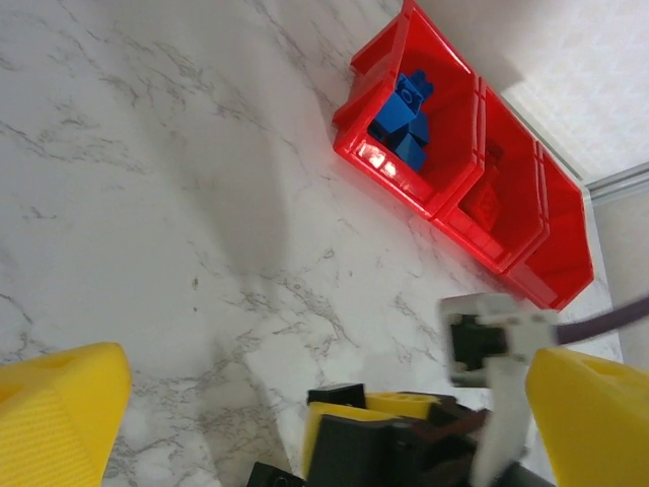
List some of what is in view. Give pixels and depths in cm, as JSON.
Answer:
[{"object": "containers", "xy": [446, 198], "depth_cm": 37.4}, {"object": "red lego", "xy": [487, 203], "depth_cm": 42.3}]

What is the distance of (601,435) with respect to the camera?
7.3 centimetres

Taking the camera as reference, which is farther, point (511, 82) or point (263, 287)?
point (511, 82)

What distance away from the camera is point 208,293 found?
255mm

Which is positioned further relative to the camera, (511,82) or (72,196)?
(511,82)

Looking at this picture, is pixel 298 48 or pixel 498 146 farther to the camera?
pixel 498 146

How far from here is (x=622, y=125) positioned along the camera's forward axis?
72.1 cm

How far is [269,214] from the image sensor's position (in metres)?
0.304

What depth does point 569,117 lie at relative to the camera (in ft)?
2.368

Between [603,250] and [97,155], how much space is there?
92.6cm

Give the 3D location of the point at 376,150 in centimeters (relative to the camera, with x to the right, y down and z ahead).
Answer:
(4.6, -7.8, 33.8)

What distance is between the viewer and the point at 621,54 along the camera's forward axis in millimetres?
605

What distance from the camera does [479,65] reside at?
0.653 meters

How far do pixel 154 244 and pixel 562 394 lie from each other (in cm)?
22.4

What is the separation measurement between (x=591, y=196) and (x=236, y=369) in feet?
2.980

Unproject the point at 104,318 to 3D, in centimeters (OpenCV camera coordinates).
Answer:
(-11.9, 4.1, 21.4)

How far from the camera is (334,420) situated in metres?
0.186

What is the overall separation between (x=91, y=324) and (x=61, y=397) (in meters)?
0.159
